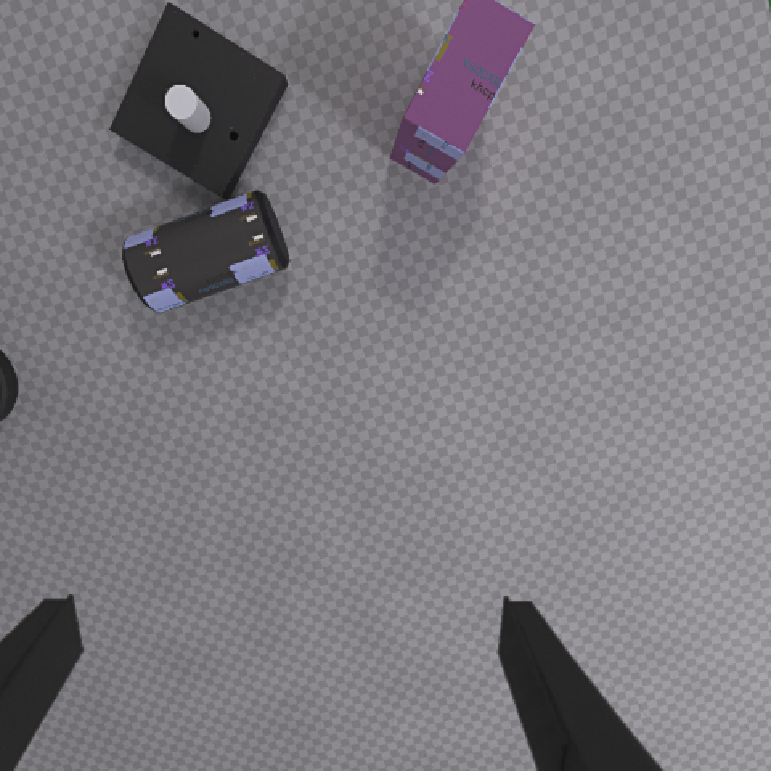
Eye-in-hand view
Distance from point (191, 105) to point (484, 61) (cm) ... 21.0
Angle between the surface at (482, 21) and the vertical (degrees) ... 90
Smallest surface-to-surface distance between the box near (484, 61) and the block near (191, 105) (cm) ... 10.3
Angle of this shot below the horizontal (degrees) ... 78
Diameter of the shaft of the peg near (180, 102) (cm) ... 2.3
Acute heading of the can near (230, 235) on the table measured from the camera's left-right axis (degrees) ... 18
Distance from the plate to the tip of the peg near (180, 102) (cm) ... 4.1
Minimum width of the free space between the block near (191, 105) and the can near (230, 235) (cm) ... 0.8
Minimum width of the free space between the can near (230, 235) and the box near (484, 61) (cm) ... 10.8
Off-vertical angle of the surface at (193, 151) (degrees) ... 90
